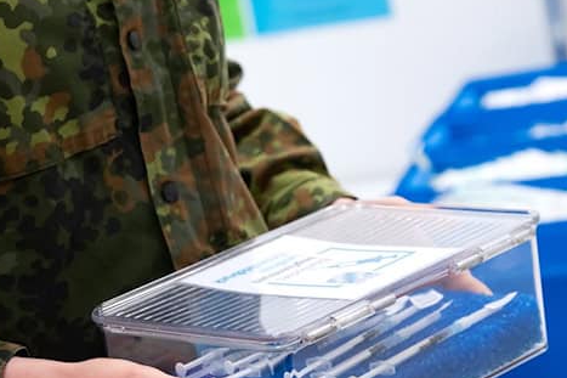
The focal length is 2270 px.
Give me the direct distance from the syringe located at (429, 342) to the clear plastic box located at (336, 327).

0.09 m

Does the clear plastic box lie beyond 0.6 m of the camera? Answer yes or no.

Yes

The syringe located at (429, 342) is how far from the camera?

1.38 m

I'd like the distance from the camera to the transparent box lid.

1.37 m

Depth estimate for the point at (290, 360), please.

1.30 m

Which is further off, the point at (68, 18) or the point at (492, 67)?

The point at (492, 67)

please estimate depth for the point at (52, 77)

1.36 m

